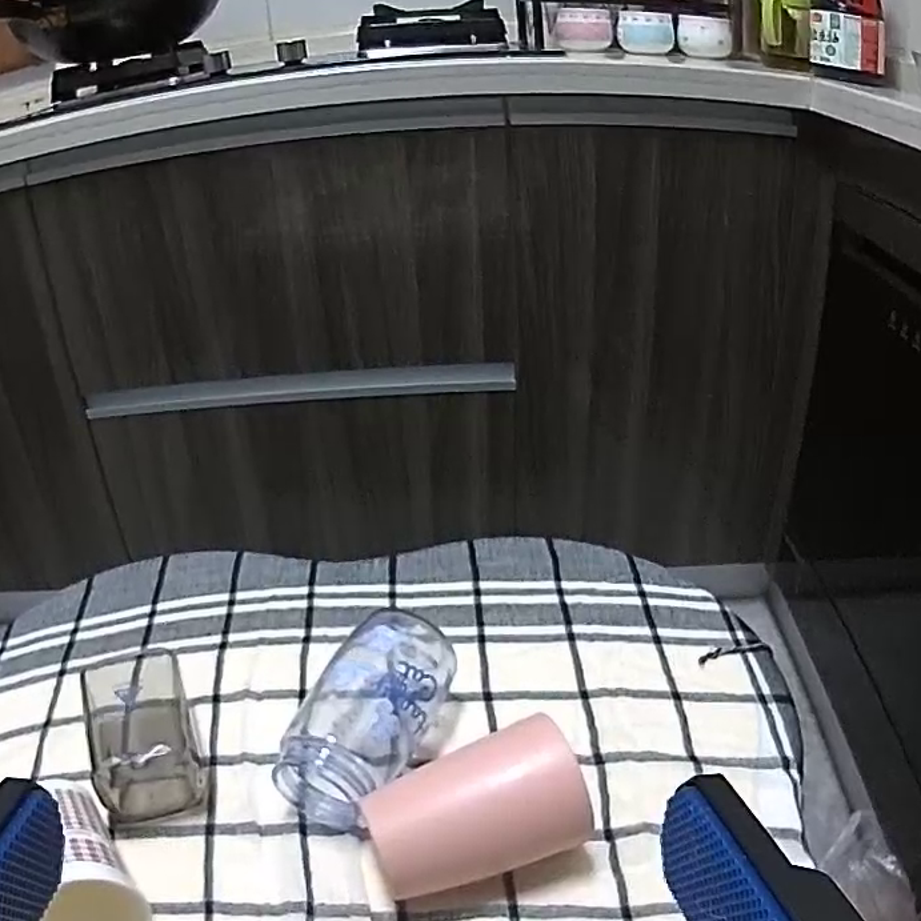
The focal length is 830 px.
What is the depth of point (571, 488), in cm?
113.1
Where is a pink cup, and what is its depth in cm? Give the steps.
Pixel: (500, 803)
Opposite edges: (373, 849), (580, 772)
Apparent size = √((580 − 373)² + (849 − 772)²) = 221 px
Real size ≈ 10.7 cm
Distance from the camera = focal length × real size ÷ apparent size = 830 × 10.7 ÷ 221 = 40.2 cm
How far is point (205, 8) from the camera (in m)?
1.010
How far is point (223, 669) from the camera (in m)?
0.570
